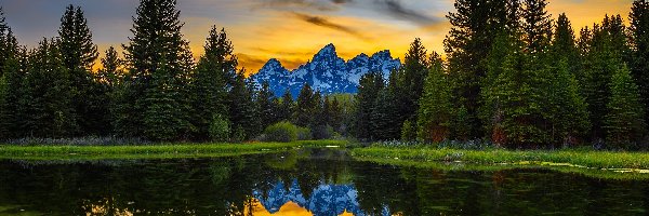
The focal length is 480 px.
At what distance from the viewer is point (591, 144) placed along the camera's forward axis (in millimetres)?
44125

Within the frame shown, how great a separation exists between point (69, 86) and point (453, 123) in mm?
43077

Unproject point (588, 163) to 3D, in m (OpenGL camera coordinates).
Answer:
(16.43, -3.46, -30.03)

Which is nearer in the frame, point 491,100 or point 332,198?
point 332,198

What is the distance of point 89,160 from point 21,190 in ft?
63.8

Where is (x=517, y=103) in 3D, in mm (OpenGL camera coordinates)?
(17496, 441, -43812)

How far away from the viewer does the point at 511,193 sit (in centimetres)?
1827

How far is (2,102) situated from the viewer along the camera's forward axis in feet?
167

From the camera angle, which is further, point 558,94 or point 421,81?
point 421,81

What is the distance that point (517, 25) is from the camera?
57.6 m

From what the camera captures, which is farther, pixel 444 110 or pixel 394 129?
pixel 394 129

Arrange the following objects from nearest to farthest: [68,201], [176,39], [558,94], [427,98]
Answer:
[68,201] < [558,94] < [427,98] < [176,39]

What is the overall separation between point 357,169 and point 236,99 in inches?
1676

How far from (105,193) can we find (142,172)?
31.0 ft

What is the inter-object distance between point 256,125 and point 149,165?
42101 mm

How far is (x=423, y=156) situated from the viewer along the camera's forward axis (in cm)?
3991

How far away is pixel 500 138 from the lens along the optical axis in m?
44.3

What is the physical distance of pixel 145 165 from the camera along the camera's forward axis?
32688 mm

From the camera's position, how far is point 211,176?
84.2 ft

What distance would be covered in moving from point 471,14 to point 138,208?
48605 millimetres

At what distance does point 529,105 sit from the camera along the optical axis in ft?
140

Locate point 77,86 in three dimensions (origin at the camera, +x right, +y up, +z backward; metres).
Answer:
(-30.43, 2.60, -59.53)

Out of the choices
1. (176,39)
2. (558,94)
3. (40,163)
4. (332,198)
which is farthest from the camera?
(176,39)
